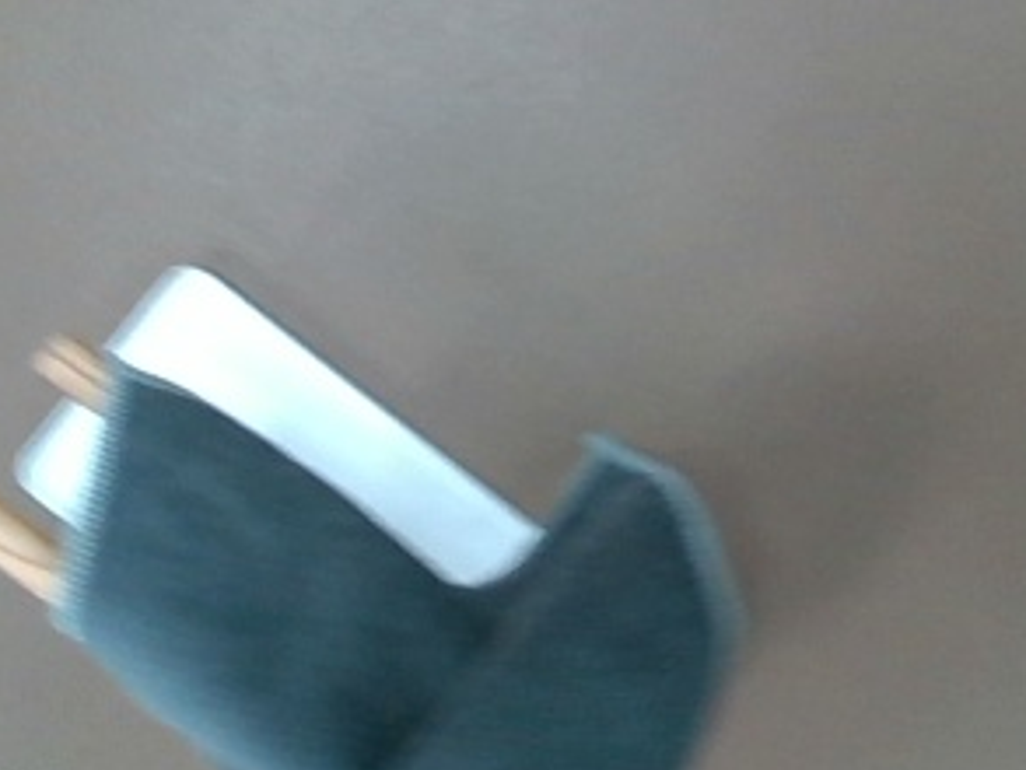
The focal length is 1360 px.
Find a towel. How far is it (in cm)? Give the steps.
Position in the image: (470, 750)
Edges: (63, 591), (693, 755)
Apparent size = sqrt((693 - 63)^2 + (755 - 591)^2) = 651 px
Physical size ≈ 19.2 cm
Depth = focal length * physical size / apparent size = 1360 * 19.2 / 651 = 40.1 cm
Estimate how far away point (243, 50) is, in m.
0.48
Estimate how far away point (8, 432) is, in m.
0.49
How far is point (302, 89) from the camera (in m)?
0.48
